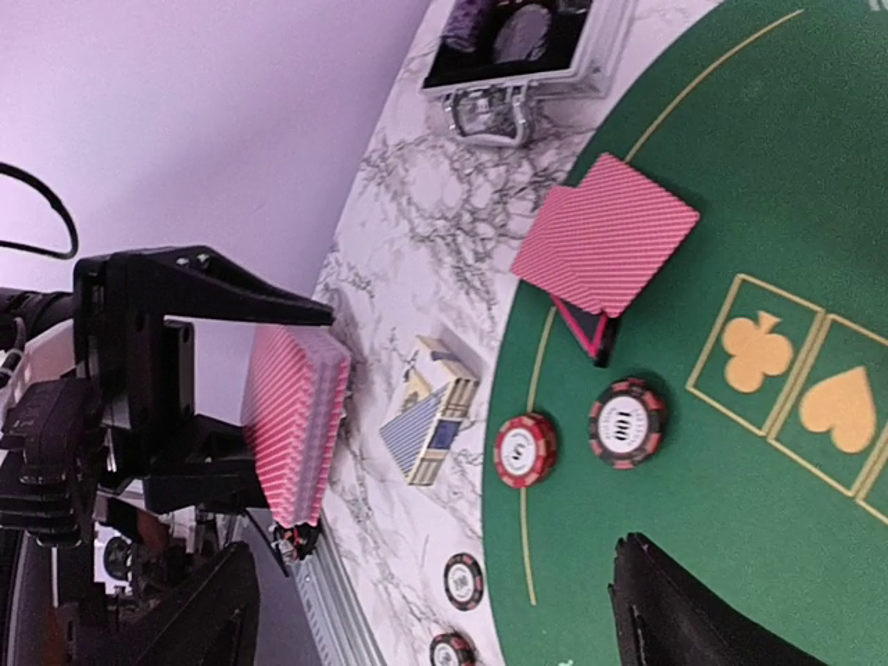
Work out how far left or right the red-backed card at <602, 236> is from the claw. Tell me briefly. 8.8 centimeters to the right or so.
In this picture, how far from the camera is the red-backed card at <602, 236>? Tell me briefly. It's about 23.4 centimeters away.
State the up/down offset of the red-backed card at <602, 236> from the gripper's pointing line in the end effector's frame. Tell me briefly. Offset is 2.8 centimeters up.
